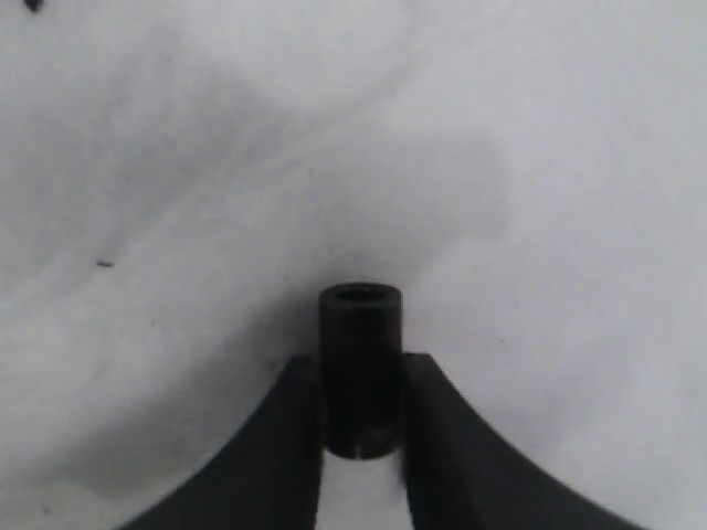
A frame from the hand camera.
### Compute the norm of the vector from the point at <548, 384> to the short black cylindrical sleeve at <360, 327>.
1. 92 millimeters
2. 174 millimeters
1.

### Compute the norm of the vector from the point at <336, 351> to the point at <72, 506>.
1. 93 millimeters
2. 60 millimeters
2.

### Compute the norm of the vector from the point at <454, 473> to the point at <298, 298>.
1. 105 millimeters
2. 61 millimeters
2.

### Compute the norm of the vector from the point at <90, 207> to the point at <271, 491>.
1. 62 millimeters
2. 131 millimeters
1.

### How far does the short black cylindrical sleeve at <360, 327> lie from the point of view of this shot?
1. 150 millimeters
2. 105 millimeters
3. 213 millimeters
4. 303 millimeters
2.

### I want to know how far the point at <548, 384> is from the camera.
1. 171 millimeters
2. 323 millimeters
1.

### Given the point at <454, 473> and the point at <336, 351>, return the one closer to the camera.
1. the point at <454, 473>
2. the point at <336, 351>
1.

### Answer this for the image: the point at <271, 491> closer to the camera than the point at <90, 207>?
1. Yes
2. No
1.

